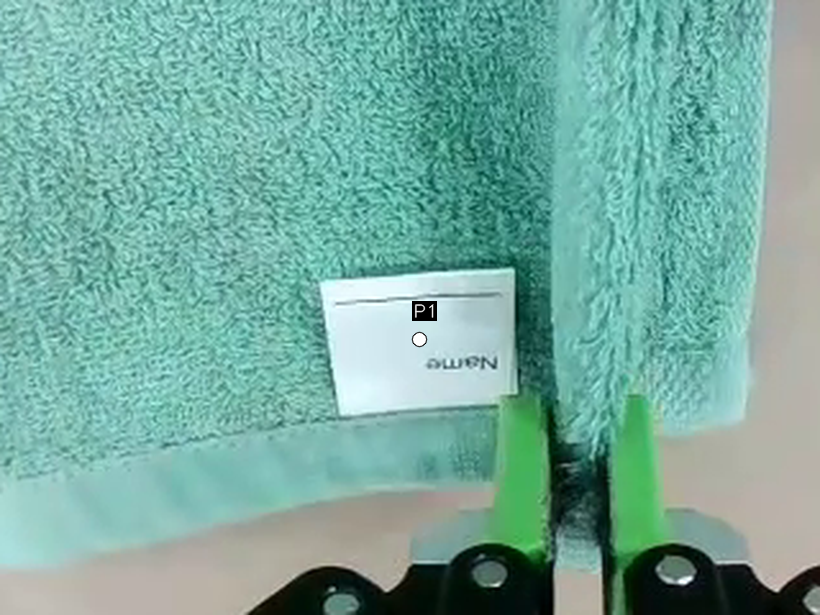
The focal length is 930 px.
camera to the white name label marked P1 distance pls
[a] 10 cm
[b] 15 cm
b
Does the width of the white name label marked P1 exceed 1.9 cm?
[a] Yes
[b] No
a
